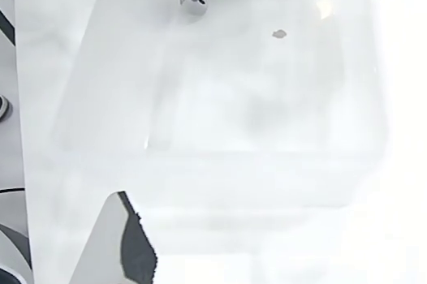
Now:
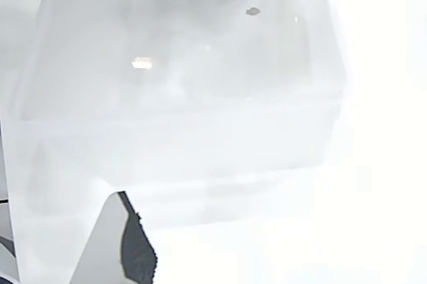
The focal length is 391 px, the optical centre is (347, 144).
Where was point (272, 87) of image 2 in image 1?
[296, 115]
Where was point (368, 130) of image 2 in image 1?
[389, 167]
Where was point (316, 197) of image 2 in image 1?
[334, 233]
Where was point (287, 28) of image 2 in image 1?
[313, 55]
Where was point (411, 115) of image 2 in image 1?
out of view
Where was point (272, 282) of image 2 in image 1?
out of view
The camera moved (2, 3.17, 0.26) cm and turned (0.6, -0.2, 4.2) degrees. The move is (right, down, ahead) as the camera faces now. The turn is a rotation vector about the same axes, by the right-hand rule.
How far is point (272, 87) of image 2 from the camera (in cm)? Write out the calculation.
In image 1: (296, 115)
Lens distortion: small
With the camera's turn undone = (296, 115) rotated by (-0.6, 0.2, -4.2) degrees = (296, 123)
Parallax in y = 123 - 87 = 36 px
Pixels from centre = 123 - 144 = -21 px
Depth = (focal length * move down - pixels from centre * move ahead) / parallax = (391 * 3.17 - (-21) * 0.26) / 36 = (1239.47 - (-5.46)) / 36 = 1244.93 / 36 = 34.6 cm
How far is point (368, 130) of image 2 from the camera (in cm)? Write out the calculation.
In image 1: (389, 167)
Lens distortion: small
With the camera's turn undone = (389, 167) rotated by (-0.6, 0.2, -4.2) degrees = (392, 168)
Parallax in y = 168 - 130 = 38 px
Pixels from centre = 168 - 144 = 24 px
Depth = (focal length * move down - pixels from centre * move ahead) / parallax = (391 * 3.17 - 24 * 0.26) / 38 = (1239.47 - 6.24) / 38 = 1233.23 / 38 = 32.5 cm
